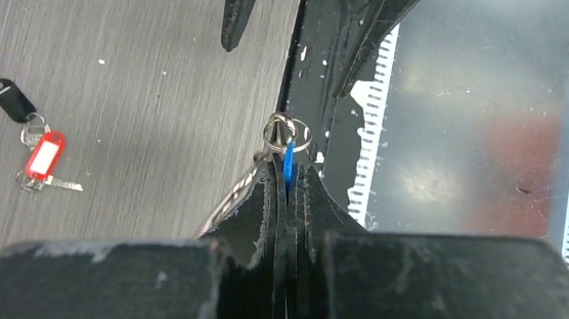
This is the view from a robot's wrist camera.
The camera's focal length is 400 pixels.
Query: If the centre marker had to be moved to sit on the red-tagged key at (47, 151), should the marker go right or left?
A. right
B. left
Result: B
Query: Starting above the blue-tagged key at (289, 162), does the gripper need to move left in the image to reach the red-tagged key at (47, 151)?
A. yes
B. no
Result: A
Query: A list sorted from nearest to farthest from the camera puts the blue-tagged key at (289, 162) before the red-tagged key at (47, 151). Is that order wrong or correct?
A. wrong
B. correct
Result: B
